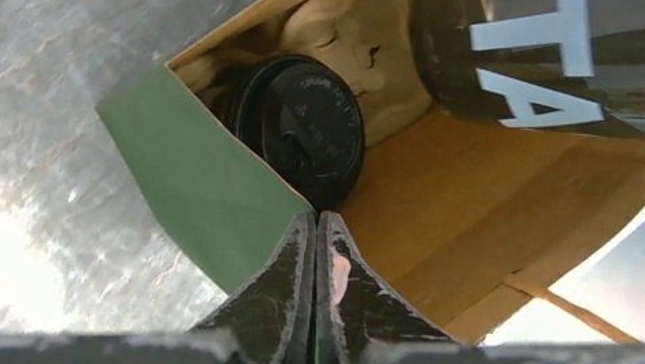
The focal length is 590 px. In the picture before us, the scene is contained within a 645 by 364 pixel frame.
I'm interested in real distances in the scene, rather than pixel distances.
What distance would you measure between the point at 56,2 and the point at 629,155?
33.3 centimetres

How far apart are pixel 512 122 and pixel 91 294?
313mm

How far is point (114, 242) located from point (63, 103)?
96 millimetres

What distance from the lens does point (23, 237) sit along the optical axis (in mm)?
373

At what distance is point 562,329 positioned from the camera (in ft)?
1.807

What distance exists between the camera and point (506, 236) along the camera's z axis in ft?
0.694

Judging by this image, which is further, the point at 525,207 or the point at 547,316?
the point at 547,316

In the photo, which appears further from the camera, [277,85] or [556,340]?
[556,340]

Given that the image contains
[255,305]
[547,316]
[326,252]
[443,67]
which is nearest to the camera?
[255,305]

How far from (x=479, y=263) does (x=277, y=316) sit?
0.440 feet

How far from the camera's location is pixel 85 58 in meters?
0.375

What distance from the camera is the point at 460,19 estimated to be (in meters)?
0.167

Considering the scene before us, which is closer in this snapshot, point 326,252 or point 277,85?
point 326,252

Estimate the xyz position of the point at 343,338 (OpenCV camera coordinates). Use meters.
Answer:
(0.003, 0.019, 0.074)

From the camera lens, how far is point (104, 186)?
1.273ft

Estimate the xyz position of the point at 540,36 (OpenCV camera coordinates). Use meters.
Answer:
(0.056, -0.038, 0.151)

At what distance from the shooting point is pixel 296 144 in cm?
26.0

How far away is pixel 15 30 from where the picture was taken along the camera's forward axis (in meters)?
0.358

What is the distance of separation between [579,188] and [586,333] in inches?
15.88

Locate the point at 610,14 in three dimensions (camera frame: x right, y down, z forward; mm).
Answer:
(68, -40, 137)

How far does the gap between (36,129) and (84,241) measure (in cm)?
7.8

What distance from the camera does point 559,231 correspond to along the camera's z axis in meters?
0.200

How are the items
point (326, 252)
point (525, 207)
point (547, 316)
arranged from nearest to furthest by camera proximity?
point (326, 252) → point (525, 207) → point (547, 316)
